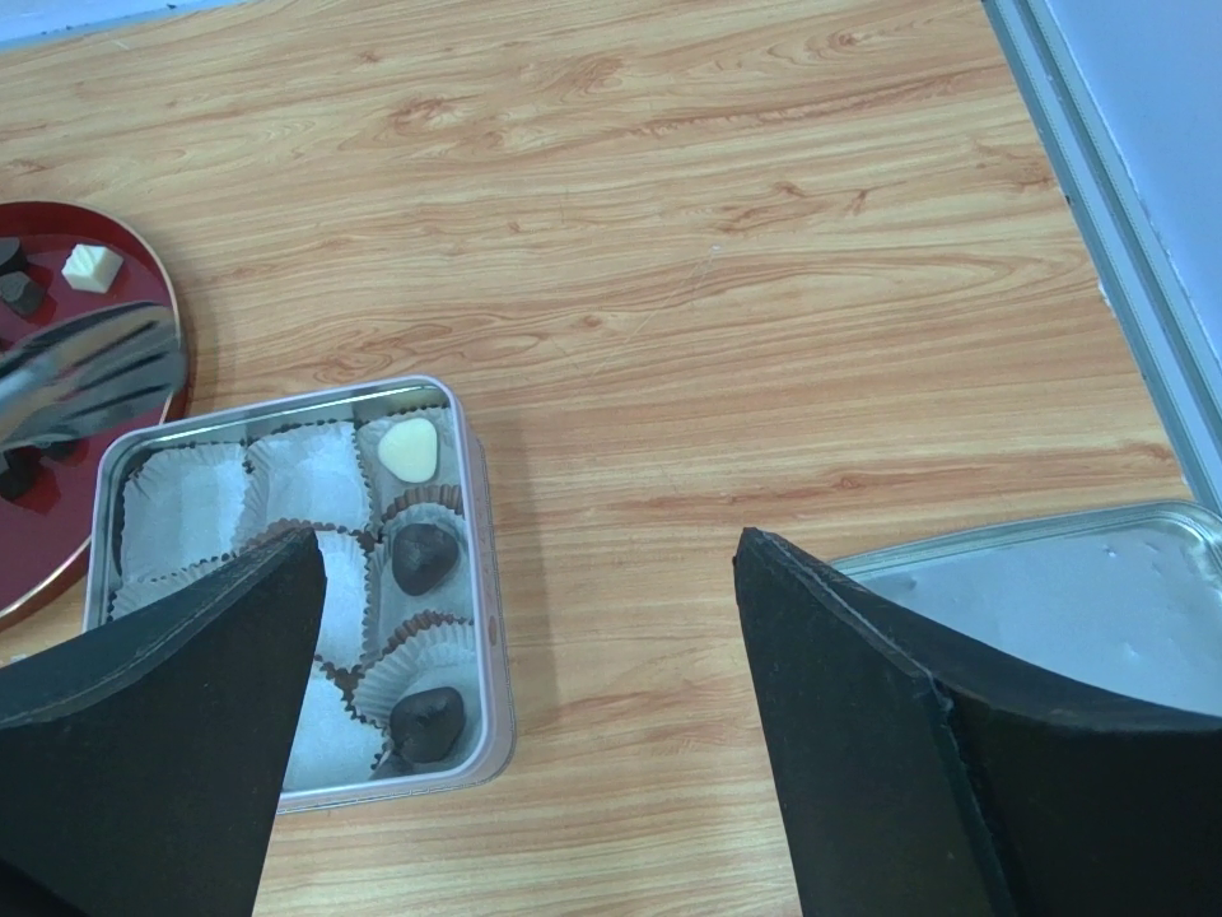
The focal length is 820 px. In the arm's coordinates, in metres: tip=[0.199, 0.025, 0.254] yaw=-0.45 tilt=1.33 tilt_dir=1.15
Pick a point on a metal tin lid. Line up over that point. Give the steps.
Metal tin lid: pixel (1101, 610)
Spot straight below the gripper: (613, 728)
Offset right in the picture ~ 0.214 m
Offset up in the picture ~ 0.042 m
Picture right, in the arm's axes = (cos(yaw), sin(yaw)) = (cos(-0.45), sin(-0.45)) = (0.900, -0.435)
Picture up, in the arm's axes = (-sin(yaw), cos(yaw)) = (0.435, 0.900)
Move = offset right * picture right + offset up * picture up = 0.214 * (0.900, -0.435) + 0.042 * (0.435, 0.900) = (0.211, -0.055) m
New position = tip + move = (0.199, 0.025) + (0.211, -0.055) = (0.410, -0.030) m
Distance to move = sqrt(0.211**2 + (-0.055)**2) = 0.218 m
Already lined up (within 0.02 m)? 0.218 >= 0.02, so no
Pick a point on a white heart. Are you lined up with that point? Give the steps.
White heart: pixel (407, 450)
Spot straight below the gripper: (613, 728)
Offset right in the picture ~ -0.095 m
Offset up in the picture ~ 0.133 m
Picture right, in the arm's axes = (cos(yaw), sin(yaw)) = (cos(-0.45), sin(-0.45)) = (0.900, -0.435)
Picture up, in the arm's axes = (-sin(yaw), cos(yaw)) = (0.435, 0.900)
Move = offset right * picture right + offset up * picture up = -0.095 * (0.900, -0.435) + 0.133 * (0.435, 0.900) = (-0.028, 0.161) m
New position = tip + move = (0.199, 0.025) + (-0.028, 0.161) = (0.171, 0.186) m
Distance to move = sqrt((-0.028)**2 + 0.161**2) = 0.163 m
Lined up (within 0.02 m)? 0.163 >= 0.02, so no
